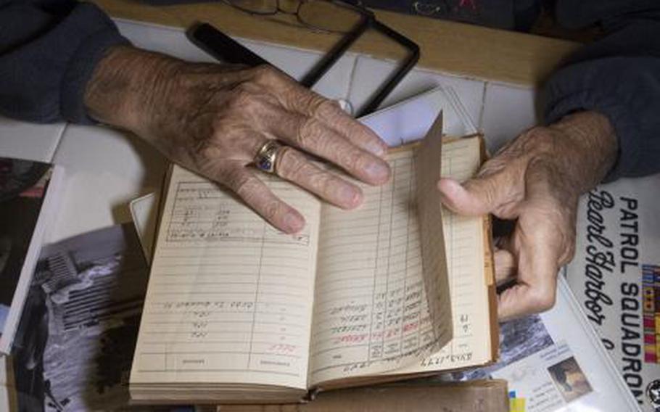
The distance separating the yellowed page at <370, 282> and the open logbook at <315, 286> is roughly 1.7 inches.
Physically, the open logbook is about 10.1 inches in length.
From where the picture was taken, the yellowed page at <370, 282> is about 27.3 inches away.
